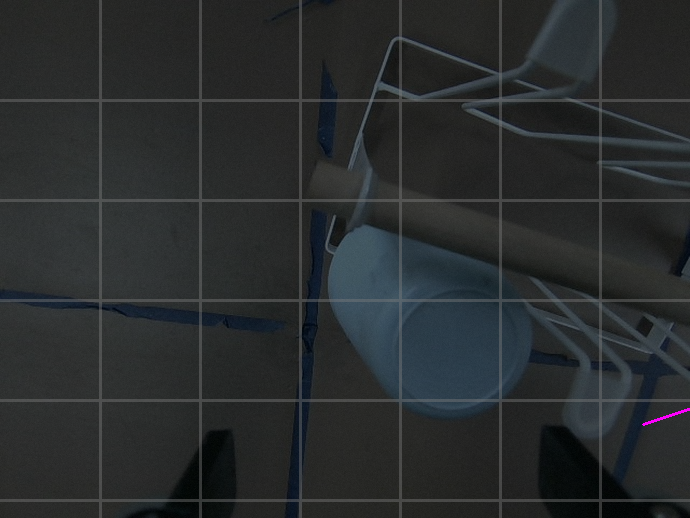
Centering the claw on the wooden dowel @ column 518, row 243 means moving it 37 millimeters right and 65 millimeters up.
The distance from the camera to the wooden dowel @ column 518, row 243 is 142 millimeters.
